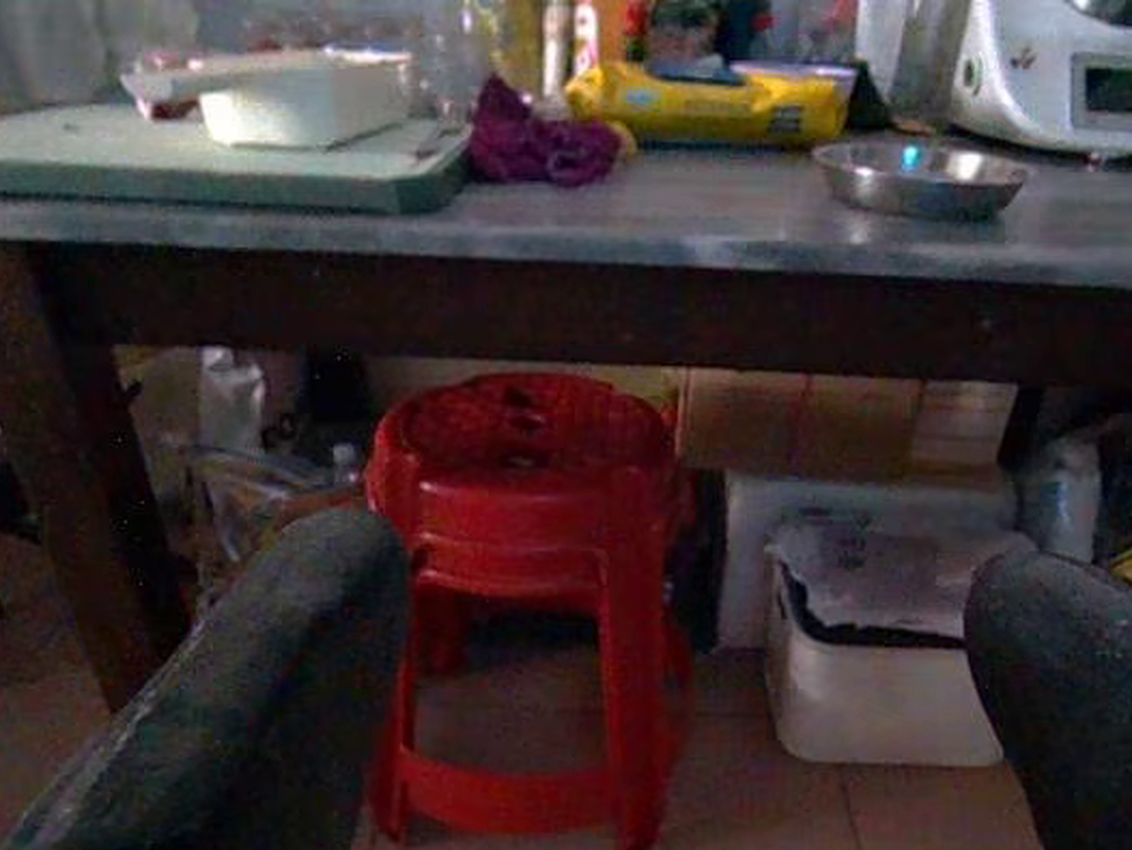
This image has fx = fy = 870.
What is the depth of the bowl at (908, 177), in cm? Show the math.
Real size: about 13.4 cm
Endpoints: (821, 165), (1017, 193)
Apparent size = sqrt((1017 - 821)^2 + (193 - 165)^2) = 198 px
Depth = focal length * real size / apparent size = 870 * 13.4 / 198 = 58.9 cm
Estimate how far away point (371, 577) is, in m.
0.09
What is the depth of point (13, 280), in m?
0.57
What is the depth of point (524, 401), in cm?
92.8
